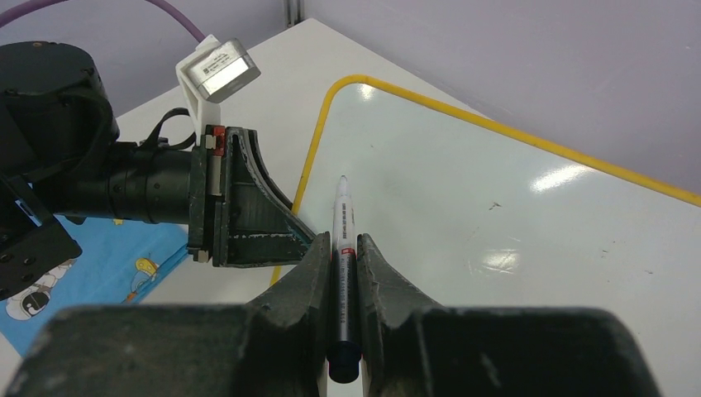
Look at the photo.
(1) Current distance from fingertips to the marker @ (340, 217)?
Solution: 0.7 inches
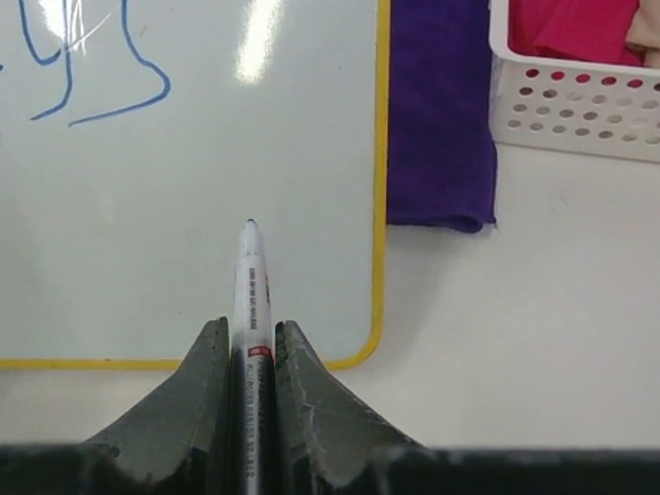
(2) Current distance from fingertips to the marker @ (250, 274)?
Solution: 1.3 inches
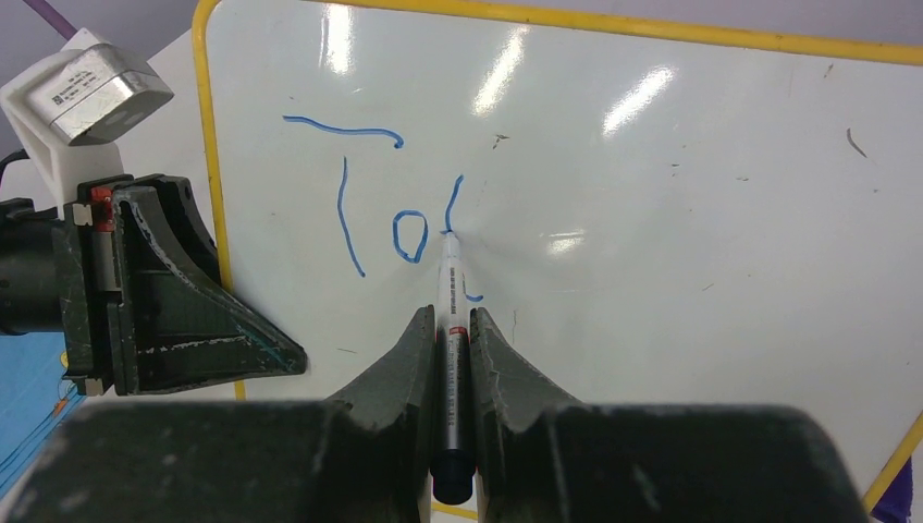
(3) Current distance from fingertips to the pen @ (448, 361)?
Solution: 1.3 inches
